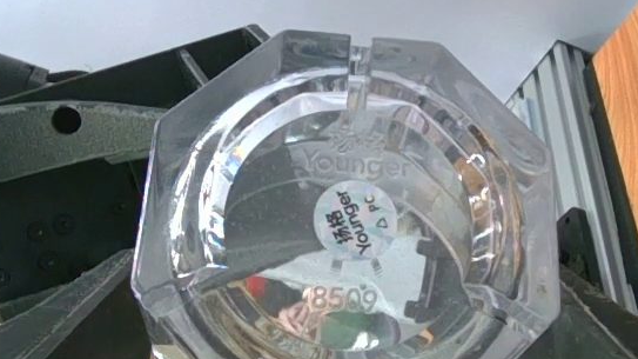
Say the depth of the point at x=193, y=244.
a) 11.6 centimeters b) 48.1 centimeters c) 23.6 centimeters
a

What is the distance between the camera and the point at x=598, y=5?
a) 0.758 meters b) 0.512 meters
a

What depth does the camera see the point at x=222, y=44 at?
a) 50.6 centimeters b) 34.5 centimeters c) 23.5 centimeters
c

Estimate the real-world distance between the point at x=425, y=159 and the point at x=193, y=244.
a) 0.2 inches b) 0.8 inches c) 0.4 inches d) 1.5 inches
d

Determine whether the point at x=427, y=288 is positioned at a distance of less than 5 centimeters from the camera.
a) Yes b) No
b

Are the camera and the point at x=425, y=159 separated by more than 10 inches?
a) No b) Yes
a

